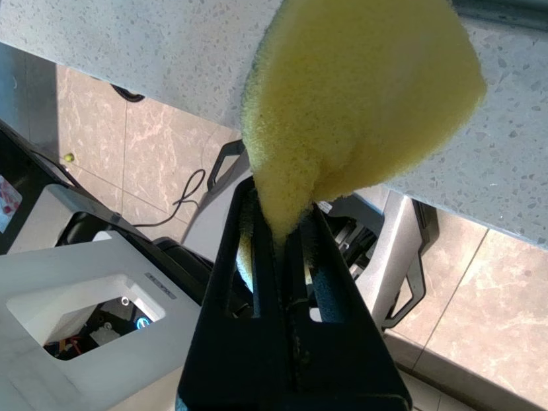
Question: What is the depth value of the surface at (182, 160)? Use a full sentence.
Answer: The estimated depth of the surface at (182, 160) from the camera is 1.582 metres.

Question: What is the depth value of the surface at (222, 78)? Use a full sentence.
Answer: The estimated depth of the surface at (222, 78) from the camera is 0.311 metres.

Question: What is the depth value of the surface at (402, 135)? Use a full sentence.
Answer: The estimated depth of the surface at (402, 135) from the camera is 0.110 metres.

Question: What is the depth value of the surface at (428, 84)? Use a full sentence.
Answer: The estimated depth of the surface at (428, 84) from the camera is 0.109 metres.

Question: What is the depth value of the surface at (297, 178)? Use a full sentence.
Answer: The estimated depth of the surface at (297, 178) from the camera is 0.099 metres.

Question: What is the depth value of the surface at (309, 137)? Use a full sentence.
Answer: The estimated depth of the surface at (309, 137) from the camera is 0.099 metres.

